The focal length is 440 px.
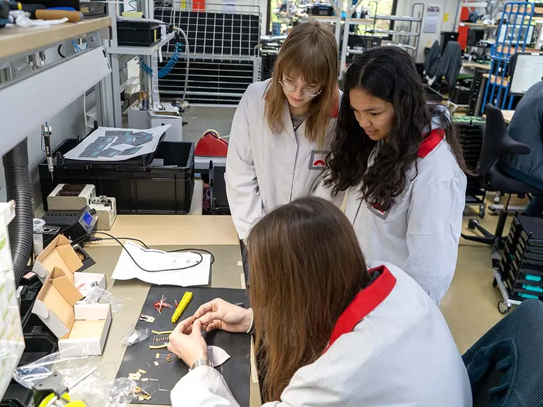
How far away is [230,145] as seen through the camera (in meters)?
1.53

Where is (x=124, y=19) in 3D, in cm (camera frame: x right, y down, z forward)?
(-71, -89, 211)

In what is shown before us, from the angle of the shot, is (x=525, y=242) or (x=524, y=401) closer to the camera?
(x=524, y=401)

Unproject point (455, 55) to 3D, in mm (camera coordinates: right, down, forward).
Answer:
(2729, -2193, 6618)

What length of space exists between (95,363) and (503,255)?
2.26 metres

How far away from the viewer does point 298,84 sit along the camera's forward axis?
1183 mm

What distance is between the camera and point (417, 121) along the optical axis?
39.4 inches

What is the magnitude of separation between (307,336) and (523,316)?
43 centimetres

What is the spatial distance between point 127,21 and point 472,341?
7.24 feet

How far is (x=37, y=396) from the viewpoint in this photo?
0.86 m

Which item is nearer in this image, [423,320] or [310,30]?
[423,320]

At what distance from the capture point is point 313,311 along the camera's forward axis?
29.7 inches

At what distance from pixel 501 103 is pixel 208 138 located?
445cm

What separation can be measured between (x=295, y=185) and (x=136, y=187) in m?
0.69

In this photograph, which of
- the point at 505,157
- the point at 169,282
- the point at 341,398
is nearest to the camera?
the point at 341,398

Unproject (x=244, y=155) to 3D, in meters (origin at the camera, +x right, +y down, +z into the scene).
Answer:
(-0.09, -0.16, 1.50)

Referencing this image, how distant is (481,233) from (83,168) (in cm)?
262

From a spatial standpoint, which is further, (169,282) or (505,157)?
(505,157)

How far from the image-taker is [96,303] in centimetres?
114

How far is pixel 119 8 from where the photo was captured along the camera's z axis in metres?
2.41

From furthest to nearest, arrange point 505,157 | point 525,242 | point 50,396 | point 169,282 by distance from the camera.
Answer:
1. point 505,157
2. point 525,242
3. point 169,282
4. point 50,396

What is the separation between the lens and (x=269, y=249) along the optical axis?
0.73 meters

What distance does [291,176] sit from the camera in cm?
143
